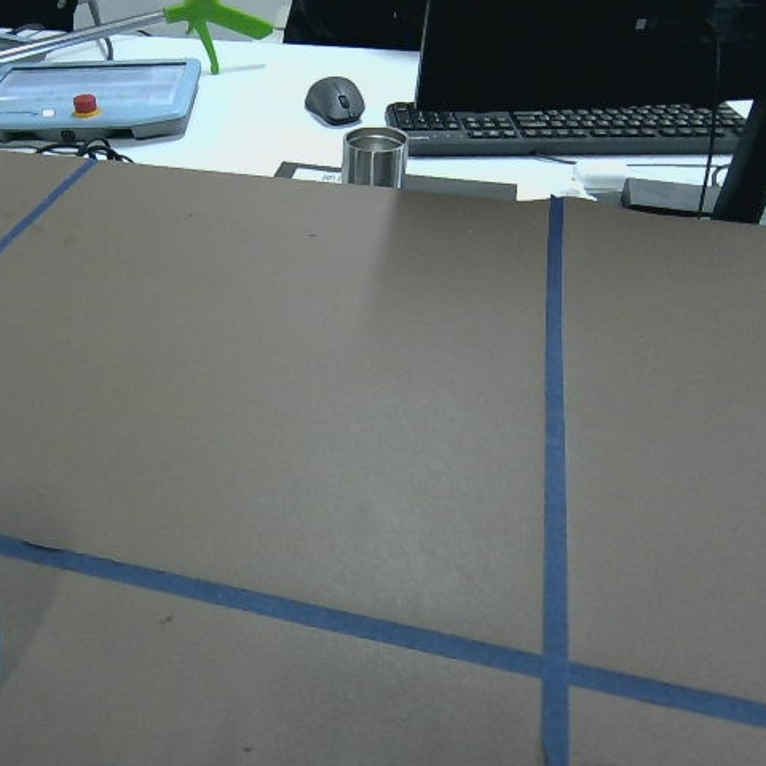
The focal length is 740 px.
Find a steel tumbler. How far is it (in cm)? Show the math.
Pixel: (375, 157)
Edges: (344, 154), (407, 159)
Apparent size = √((407 − 344)² + (159 − 154)²) = 63 px
Physical size ≈ 5.5 cm
Distance from the camera = focal length × physical size ÷ apparent size = 740 × 5.5 ÷ 63 = 64.6 cm
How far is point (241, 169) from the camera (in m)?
0.88
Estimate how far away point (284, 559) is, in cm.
33.9
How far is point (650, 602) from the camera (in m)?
0.32
